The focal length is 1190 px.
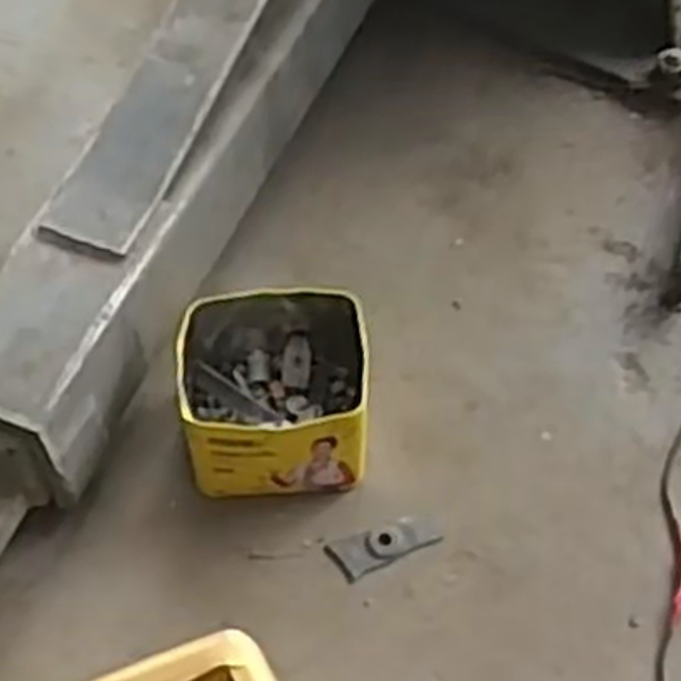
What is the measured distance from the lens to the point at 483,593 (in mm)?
840

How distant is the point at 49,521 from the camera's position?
87.1 centimetres

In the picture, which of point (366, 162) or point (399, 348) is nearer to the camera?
point (399, 348)

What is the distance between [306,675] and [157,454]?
0.212 metres

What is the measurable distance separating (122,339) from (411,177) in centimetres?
34.7

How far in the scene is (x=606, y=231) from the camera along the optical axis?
3.438 feet

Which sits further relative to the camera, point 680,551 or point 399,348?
point 399,348

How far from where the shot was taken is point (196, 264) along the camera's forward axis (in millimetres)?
963

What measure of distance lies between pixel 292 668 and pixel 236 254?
37.1 cm

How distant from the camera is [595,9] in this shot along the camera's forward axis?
1161 millimetres

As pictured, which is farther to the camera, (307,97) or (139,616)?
(307,97)

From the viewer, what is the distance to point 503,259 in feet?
3.369

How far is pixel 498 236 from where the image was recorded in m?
1.041

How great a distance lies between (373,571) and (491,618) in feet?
0.297

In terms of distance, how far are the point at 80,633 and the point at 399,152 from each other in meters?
0.524

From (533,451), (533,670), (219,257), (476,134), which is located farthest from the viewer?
(476,134)

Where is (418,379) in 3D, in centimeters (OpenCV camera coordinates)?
(6.2, 3.2, 96.1)

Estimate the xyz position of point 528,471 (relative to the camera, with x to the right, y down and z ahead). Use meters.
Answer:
(0.142, 0.099, 0.896)

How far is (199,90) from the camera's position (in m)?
0.920

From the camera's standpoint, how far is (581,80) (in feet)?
3.829

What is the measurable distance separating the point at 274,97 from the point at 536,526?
0.406m

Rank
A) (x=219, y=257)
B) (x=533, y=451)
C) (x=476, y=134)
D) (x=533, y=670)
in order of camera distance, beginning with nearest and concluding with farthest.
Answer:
(x=533, y=670), (x=533, y=451), (x=219, y=257), (x=476, y=134)

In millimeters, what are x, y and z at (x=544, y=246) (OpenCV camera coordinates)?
(173, -79, 1032)
